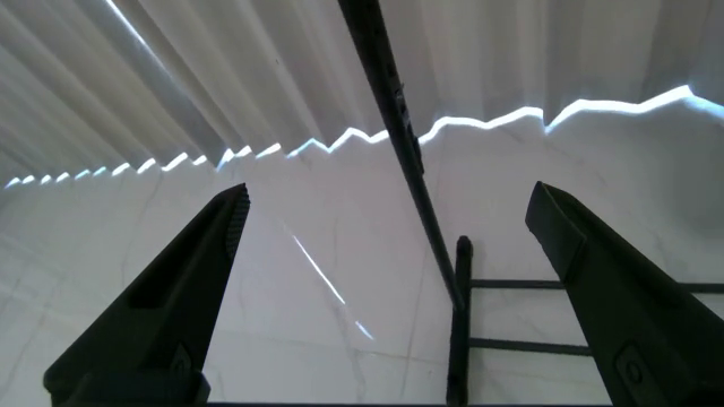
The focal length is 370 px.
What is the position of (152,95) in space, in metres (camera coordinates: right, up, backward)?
(-0.775, 0.412, -1.367)

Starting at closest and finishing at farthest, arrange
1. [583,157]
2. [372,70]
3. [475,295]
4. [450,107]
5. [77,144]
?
[372,70]
[475,295]
[583,157]
[450,107]
[77,144]

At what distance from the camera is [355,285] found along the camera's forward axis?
3.164 ft

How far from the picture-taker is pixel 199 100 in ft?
4.517

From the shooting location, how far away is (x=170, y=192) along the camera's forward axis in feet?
5.079

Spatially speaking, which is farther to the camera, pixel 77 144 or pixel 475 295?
pixel 77 144

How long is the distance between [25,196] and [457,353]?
241.6 cm

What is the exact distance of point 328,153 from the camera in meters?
1.350

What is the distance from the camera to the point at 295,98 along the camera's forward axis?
51.01 inches

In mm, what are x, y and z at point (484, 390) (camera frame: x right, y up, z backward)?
(247, -365, -719)

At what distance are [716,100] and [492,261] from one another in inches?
28.47

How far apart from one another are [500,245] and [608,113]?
53.8 centimetres

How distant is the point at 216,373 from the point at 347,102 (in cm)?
92.8

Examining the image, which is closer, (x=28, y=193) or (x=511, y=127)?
(x=511, y=127)

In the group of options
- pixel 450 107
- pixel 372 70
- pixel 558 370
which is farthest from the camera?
pixel 450 107

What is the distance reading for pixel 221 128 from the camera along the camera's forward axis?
4.815 ft

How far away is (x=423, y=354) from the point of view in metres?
0.798

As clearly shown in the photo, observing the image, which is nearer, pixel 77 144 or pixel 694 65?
pixel 694 65

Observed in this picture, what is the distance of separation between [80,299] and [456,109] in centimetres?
147.8

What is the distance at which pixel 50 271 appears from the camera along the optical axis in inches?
58.14

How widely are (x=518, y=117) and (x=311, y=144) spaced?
737mm

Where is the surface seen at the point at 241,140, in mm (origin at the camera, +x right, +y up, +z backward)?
(-486, 267, -1519)

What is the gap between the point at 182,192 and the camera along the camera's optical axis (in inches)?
59.82
